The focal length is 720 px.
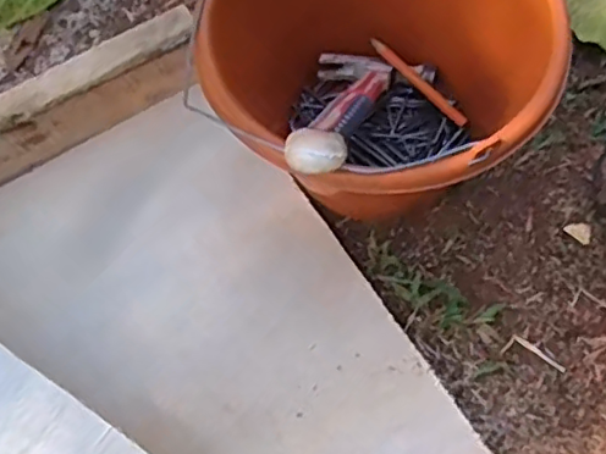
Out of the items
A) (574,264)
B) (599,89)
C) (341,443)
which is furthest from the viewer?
(599,89)

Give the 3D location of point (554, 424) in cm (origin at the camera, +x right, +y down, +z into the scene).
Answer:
(18.5, 14.5, 52.4)

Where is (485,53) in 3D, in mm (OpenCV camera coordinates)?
(144, -137, 554)

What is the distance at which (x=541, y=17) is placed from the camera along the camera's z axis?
487mm

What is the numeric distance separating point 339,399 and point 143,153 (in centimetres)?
26.0

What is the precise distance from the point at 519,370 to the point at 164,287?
0.282 meters

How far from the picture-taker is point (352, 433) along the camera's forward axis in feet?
1.711

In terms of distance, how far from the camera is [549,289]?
566 millimetres

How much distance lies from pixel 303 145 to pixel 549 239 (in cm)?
27.3

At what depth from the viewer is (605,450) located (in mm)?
513

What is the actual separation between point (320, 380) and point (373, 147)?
19.4 cm

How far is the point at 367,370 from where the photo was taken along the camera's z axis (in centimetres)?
53.8

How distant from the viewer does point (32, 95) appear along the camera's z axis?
610 mm

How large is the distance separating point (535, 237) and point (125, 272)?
0.333m

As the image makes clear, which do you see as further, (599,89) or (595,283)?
(599,89)

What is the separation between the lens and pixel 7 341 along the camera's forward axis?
56.1cm

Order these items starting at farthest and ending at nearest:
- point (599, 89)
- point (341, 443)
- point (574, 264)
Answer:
1. point (599, 89)
2. point (574, 264)
3. point (341, 443)

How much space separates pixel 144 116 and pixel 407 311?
0.281 m

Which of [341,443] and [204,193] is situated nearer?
[341,443]

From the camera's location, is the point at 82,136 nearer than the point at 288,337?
No

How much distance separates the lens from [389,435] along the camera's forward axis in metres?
0.519

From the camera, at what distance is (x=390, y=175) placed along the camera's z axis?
43.0 cm

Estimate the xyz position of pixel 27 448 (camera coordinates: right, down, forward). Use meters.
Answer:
(-0.177, 0.142, 0.485)
